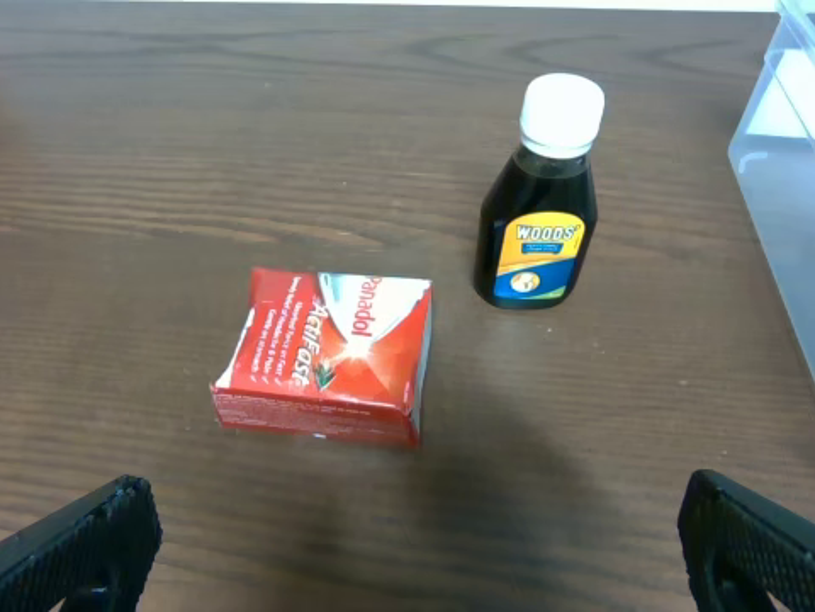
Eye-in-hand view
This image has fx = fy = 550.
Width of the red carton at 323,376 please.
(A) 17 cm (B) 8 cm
(B)
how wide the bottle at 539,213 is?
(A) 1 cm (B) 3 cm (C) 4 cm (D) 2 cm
(C)
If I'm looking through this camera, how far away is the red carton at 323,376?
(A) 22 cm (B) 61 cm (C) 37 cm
(A)
